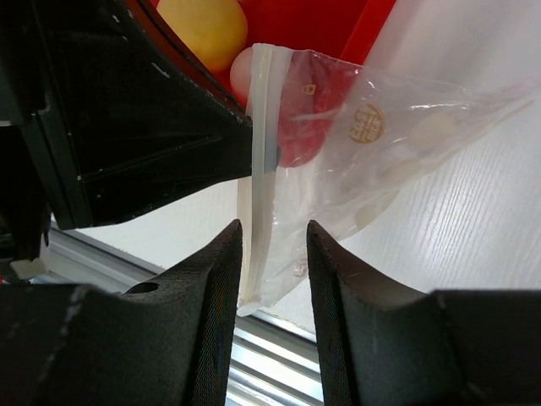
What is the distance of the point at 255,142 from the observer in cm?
13.2

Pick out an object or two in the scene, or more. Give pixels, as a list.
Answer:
- stiffer zipper (260, 101)

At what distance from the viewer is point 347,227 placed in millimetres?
281

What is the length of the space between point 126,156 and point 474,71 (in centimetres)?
25.0

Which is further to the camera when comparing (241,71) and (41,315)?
(241,71)

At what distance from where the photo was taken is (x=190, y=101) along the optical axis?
0.10 m

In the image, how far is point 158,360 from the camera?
0.183 feet

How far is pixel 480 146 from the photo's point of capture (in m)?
0.24

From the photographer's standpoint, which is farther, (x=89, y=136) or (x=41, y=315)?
(x=89, y=136)

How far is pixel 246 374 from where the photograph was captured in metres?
0.34

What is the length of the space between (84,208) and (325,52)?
0.23m

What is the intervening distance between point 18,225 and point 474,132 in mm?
278

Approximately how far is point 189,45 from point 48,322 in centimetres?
24.6

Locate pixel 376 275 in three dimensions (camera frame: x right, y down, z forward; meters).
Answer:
(0.029, 0.022, 0.088)

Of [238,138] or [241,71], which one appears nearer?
[238,138]

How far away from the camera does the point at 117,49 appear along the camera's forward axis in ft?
0.26

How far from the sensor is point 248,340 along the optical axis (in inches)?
13.30

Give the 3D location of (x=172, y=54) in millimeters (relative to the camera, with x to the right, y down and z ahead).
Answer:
(-28, -40, 93)
